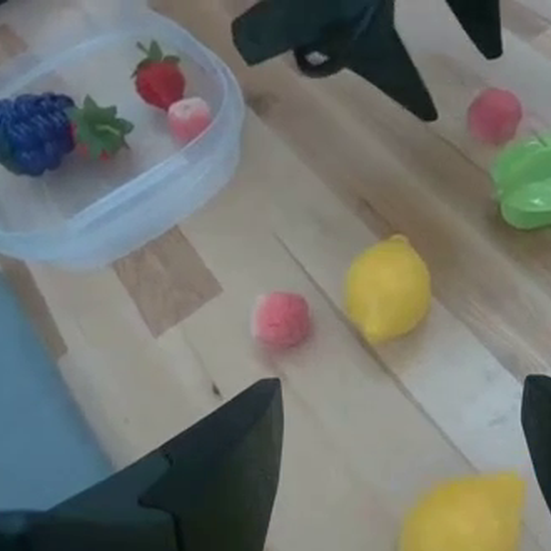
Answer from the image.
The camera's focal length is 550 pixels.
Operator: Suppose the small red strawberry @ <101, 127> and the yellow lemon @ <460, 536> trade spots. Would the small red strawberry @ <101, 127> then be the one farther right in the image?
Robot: Yes.
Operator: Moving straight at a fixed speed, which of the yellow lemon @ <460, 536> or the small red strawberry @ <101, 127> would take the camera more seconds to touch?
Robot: The small red strawberry.
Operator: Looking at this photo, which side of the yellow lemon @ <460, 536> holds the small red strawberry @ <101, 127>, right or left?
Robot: Left.
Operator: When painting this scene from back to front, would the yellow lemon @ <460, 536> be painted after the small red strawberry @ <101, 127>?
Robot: Yes.
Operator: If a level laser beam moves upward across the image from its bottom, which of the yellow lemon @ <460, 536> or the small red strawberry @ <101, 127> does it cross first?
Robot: The yellow lemon.
